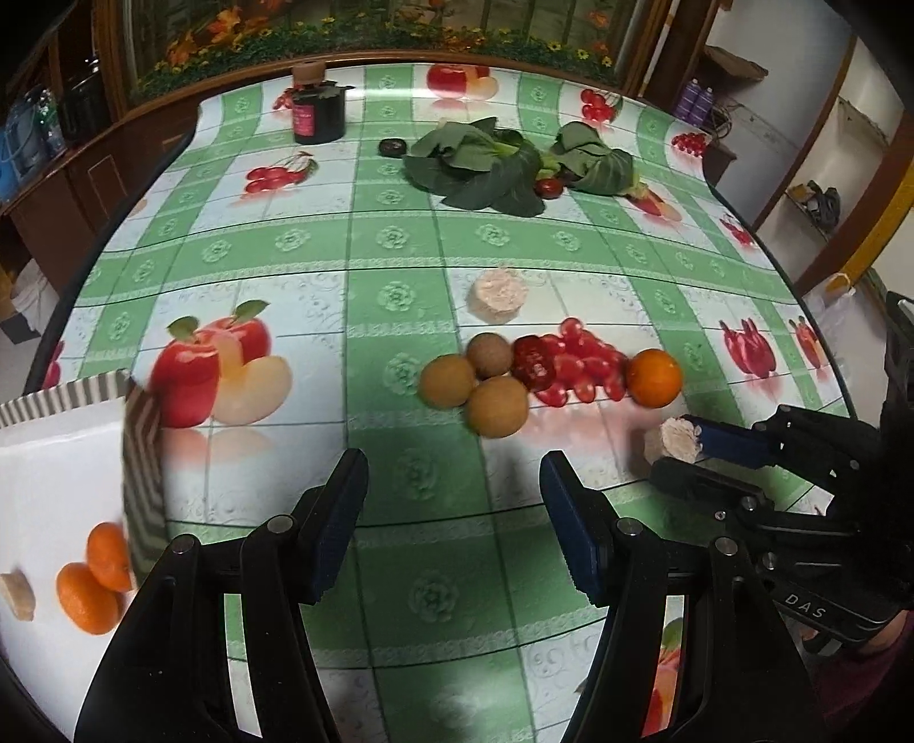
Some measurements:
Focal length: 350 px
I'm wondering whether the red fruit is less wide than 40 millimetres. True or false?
true

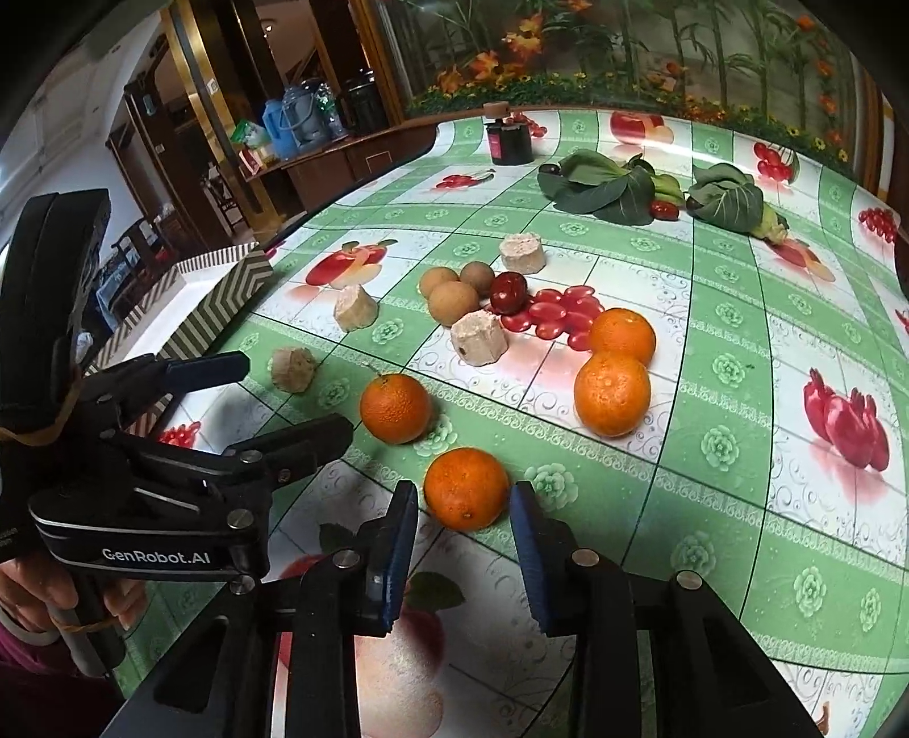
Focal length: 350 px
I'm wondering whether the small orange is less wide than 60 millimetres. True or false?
true

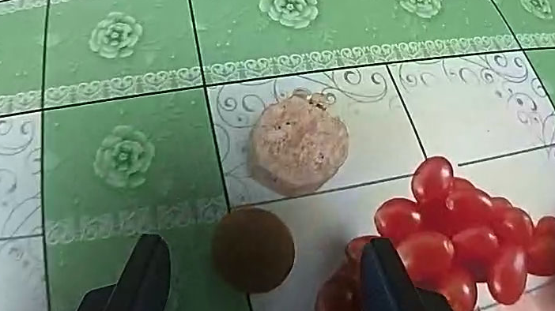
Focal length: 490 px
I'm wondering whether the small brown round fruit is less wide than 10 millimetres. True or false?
false

